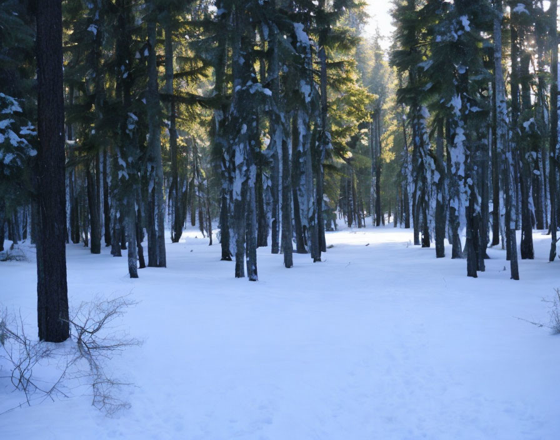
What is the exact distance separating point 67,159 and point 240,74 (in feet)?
45.8

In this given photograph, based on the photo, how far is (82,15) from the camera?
20.0 m

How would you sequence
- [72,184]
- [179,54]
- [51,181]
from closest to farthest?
[51,181]
[179,54]
[72,184]

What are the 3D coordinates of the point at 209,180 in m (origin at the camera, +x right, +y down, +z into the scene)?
(-5.38, -3.01, 34.38)

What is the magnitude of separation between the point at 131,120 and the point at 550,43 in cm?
1431

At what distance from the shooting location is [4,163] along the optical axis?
39.3 feet

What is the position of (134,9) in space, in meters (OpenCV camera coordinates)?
(-5.16, -7.43, 16.02)

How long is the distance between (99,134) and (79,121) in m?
3.10

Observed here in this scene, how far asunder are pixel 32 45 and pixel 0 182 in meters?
5.36

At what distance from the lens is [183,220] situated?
38.9m

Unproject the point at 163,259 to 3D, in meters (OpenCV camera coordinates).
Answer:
(-4.25, 1.45, 16.52)

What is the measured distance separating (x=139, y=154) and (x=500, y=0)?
12.3 m

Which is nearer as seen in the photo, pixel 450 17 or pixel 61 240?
pixel 61 240

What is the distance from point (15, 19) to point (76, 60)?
6037 mm

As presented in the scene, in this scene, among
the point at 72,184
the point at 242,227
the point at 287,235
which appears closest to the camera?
the point at 242,227

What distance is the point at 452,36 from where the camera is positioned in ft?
43.4

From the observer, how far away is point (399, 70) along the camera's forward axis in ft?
67.0

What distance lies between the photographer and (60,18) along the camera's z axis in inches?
263

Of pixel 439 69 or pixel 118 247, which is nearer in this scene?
pixel 439 69

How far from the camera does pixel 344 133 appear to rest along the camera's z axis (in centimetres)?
2317

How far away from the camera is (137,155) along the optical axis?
1393cm

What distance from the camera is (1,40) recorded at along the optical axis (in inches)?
485

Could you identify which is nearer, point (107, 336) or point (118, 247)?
point (107, 336)
